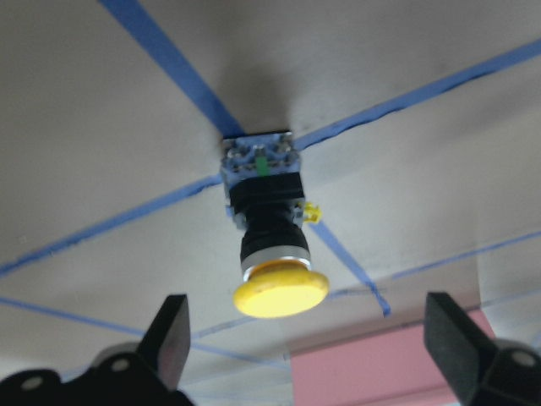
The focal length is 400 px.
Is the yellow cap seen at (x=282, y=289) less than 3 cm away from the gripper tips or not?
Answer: yes
